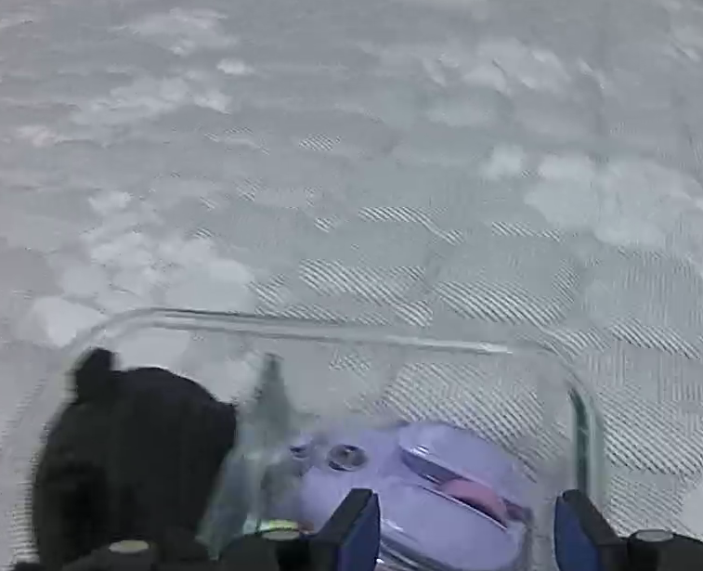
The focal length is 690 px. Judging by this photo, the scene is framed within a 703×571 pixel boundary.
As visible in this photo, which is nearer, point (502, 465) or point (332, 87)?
point (502, 465)

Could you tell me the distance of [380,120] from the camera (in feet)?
1.624

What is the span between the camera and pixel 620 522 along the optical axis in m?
0.223

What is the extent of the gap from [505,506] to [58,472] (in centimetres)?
13.7

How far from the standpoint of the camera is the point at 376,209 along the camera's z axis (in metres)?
0.398

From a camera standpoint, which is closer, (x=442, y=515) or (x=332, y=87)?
(x=442, y=515)

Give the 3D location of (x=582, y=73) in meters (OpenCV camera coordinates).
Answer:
(0.193, -0.186, 0.553)

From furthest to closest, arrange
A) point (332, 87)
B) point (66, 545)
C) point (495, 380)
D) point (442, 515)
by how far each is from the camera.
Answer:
point (332, 87) > point (495, 380) > point (442, 515) > point (66, 545)

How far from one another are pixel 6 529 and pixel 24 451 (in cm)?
4.1

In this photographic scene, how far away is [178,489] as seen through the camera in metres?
0.193

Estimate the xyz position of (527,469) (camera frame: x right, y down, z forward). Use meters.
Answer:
(0.065, 0.069, 0.247)

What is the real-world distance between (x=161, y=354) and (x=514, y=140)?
0.903 ft

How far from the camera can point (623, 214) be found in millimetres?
376

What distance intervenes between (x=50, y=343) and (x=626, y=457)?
27.7cm

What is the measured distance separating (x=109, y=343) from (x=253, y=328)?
0.074 meters

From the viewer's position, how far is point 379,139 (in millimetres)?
471

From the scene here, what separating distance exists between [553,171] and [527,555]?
0.889 feet

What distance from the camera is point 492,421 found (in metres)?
0.267

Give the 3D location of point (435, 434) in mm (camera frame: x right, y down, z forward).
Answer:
(27, 49, 224)

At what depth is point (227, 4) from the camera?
80.6cm

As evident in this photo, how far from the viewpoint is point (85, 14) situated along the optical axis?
87.2 cm

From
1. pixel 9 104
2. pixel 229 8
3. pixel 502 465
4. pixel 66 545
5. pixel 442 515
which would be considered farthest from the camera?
pixel 229 8

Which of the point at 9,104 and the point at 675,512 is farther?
the point at 9,104
